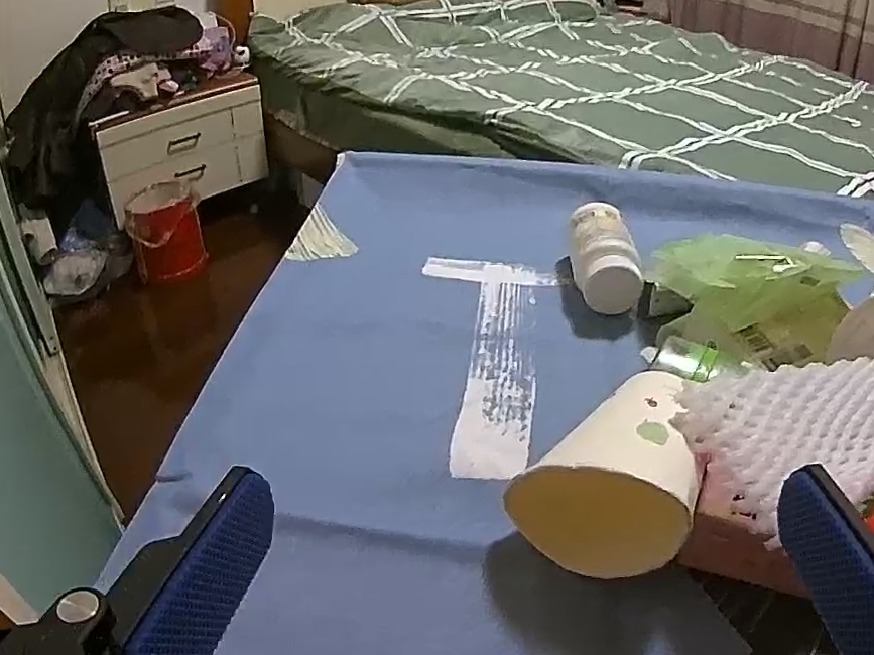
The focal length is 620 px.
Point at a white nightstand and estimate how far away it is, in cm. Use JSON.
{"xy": [206, 139], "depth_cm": 179.5}
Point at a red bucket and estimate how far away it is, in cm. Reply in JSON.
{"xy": [160, 217], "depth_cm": 161.4}
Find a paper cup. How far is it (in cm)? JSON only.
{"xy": [609, 503], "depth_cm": 22.9}
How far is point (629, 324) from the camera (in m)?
0.41
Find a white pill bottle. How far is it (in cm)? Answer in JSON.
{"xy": [609, 280], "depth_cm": 39.9}
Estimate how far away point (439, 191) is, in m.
0.55
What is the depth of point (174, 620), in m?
0.07
